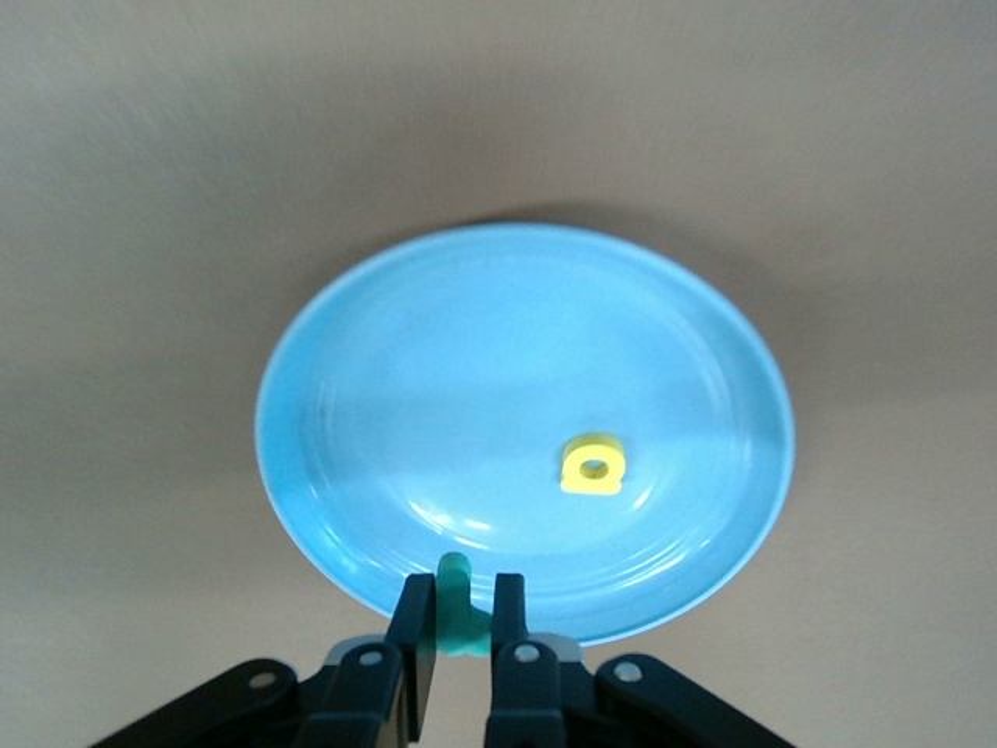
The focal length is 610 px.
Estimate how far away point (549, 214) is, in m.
0.197
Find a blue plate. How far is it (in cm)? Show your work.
Location: (427, 393)
Endpoints: (263, 390), (790, 465)
Span in the image = sqrt((790 - 263)^2 + (465 - 390)^2) = 532 px
True span ≈ 18.8 cm
Depth = focal length * true span / span in the image = 610 * 18.8 / 532 = 21.6 cm
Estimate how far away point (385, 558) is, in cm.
26.4
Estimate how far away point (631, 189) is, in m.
0.191
